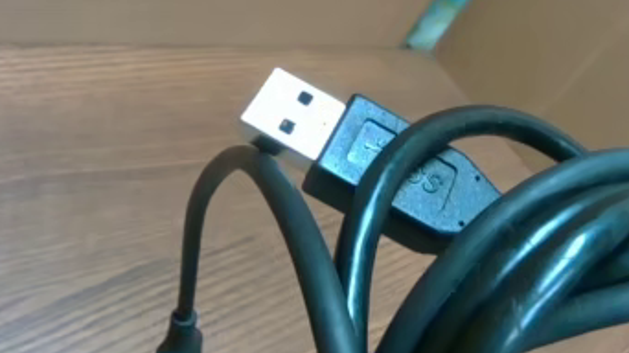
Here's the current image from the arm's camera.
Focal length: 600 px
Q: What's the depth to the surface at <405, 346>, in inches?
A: 3.0 inches
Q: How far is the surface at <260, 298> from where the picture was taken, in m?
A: 0.505 metres
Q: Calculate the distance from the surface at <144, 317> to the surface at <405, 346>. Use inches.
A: 16.0 inches
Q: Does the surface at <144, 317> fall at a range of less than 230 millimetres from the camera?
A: Nope
